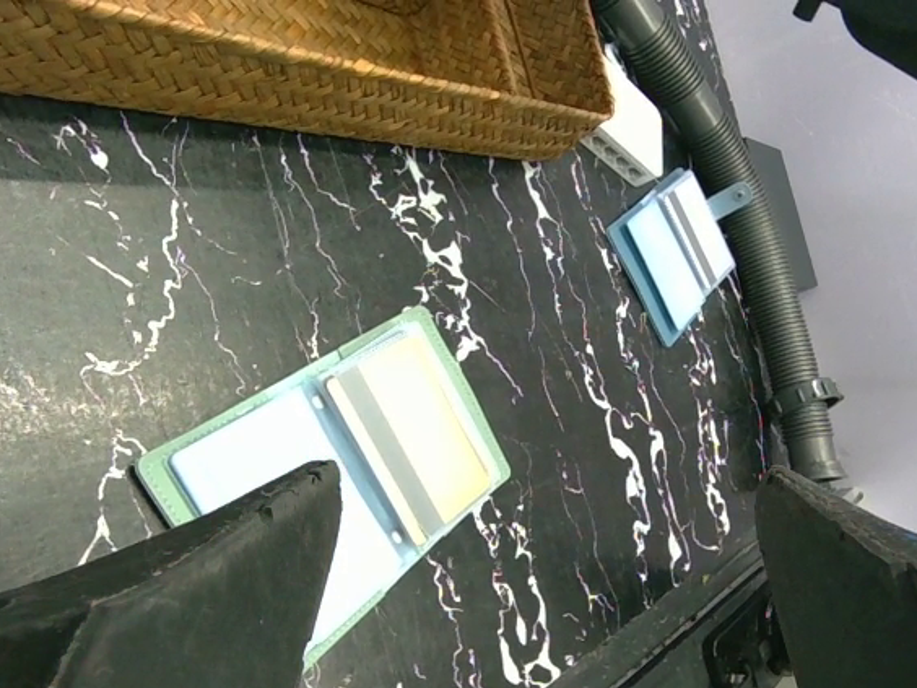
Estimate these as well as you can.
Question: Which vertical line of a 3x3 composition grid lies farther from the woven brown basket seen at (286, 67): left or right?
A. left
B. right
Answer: B

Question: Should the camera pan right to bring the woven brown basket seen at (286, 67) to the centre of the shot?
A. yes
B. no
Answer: B

